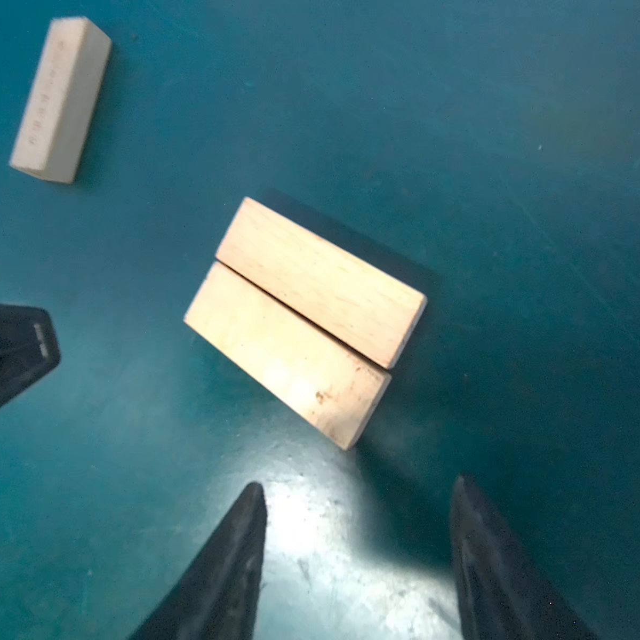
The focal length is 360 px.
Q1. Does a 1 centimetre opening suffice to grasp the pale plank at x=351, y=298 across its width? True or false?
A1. False

